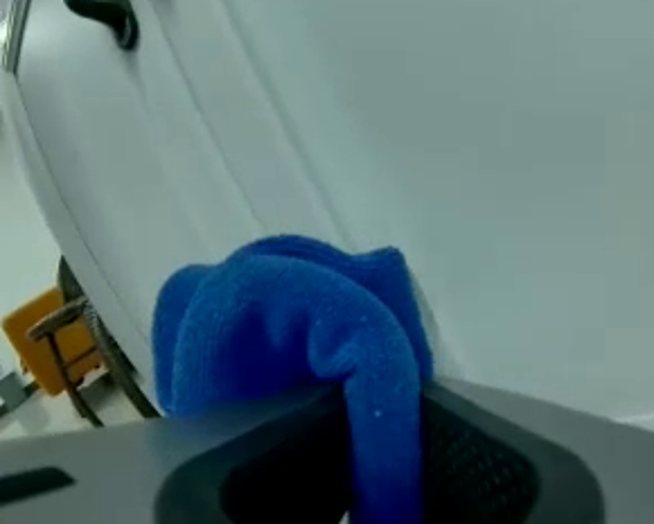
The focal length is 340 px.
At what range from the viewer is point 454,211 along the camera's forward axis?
3.39 inches

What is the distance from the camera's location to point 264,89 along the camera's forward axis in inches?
3.89

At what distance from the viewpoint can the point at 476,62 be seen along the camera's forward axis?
6.3 centimetres

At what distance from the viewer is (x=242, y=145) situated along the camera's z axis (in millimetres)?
116

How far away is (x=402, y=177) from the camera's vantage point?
8.9 centimetres

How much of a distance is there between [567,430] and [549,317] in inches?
1.45

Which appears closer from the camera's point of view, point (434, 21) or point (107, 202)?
point (434, 21)

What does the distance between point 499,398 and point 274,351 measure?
0.207ft

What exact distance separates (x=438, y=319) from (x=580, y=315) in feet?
0.15

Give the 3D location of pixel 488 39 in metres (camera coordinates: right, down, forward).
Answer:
(0.034, -0.049, 0.059)

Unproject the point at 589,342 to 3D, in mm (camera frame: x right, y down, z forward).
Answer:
(76, 27, 83)

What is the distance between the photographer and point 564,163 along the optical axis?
0.06 metres

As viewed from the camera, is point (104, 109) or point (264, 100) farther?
point (104, 109)

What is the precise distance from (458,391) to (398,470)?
28 millimetres

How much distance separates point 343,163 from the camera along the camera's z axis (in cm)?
9.7

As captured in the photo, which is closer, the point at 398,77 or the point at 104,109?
the point at 398,77

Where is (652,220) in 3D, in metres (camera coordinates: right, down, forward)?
(0.076, -0.007, 0.058)

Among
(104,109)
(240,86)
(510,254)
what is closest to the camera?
(510,254)

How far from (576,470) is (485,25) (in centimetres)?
9.1

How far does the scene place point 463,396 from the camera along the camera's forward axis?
83 mm

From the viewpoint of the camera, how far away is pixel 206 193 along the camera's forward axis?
14.2 centimetres

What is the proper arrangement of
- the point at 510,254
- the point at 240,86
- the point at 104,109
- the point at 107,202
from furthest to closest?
the point at 107,202
the point at 104,109
the point at 240,86
the point at 510,254

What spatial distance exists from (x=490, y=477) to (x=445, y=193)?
6.9 centimetres
